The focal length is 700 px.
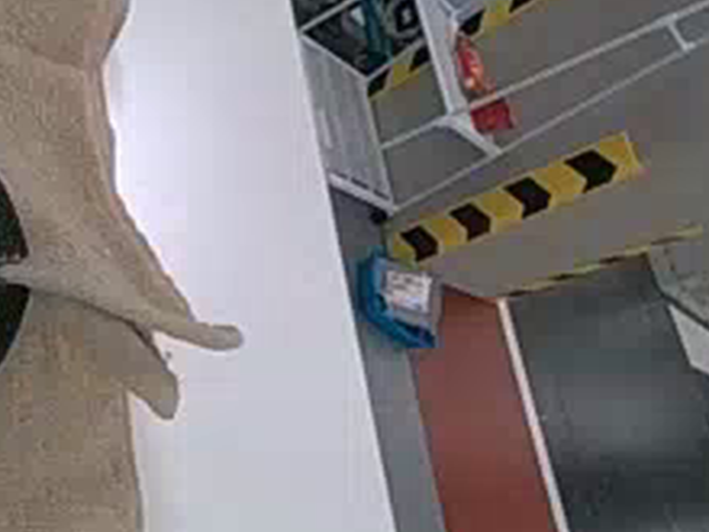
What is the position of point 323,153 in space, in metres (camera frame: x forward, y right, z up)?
(2.133, -0.099, 0.342)

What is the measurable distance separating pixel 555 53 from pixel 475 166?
1.326 feet

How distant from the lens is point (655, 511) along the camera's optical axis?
12.857 feet

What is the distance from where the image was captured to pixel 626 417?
13.547ft

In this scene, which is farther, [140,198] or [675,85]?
[675,85]

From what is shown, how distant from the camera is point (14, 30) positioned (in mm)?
321

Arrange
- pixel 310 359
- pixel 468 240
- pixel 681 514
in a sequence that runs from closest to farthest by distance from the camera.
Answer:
pixel 310 359 < pixel 468 240 < pixel 681 514

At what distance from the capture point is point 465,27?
7.887 feet

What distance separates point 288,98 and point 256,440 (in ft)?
0.917

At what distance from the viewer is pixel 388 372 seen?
221.3cm

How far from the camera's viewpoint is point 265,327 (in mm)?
429

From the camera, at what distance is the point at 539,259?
2.610 metres

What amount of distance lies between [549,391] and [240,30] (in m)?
3.020

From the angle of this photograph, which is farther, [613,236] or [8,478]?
[613,236]

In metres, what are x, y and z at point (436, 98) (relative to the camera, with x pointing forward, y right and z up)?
(2.399, 0.266, 0.561)

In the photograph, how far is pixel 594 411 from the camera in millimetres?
3726

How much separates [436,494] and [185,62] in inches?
76.95

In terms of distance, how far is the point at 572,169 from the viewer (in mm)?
2092

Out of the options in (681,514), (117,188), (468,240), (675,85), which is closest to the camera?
(117,188)

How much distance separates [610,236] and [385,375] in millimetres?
951

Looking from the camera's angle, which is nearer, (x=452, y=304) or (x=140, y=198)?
(x=140, y=198)

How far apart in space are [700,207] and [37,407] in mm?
2492

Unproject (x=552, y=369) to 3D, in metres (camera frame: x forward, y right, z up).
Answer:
(3.455, 0.921, -0.489)
